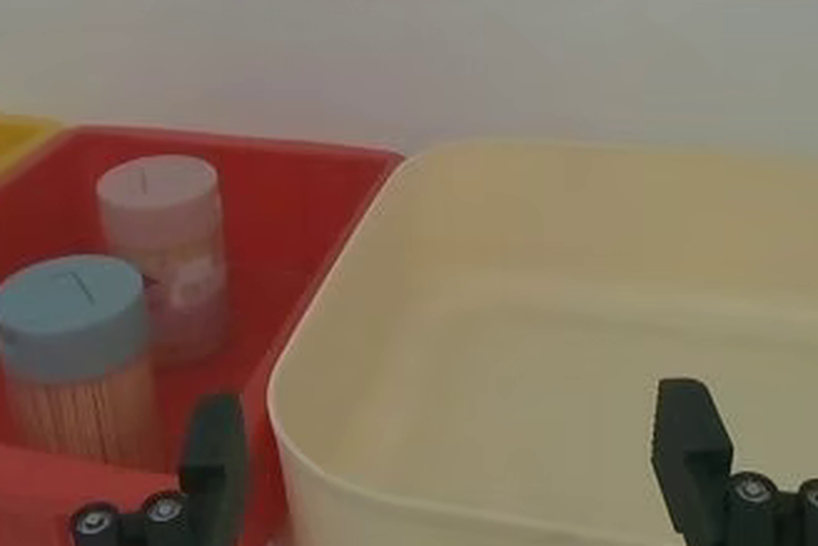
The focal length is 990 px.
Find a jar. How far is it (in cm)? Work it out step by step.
Position in the image: (68, 317)
Edges: (6, 377), (147, 359)
Apparent span = sqrt((147 - 6)^2 + (377 - 359)^2) = 142 px
True span: about 4.3 cm
Distance = focal length * true span / apparent span = 990 * 4.3 / 142 = 30.0 cm
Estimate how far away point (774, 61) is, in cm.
43.6
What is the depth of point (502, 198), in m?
0.44
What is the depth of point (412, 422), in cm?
37.5
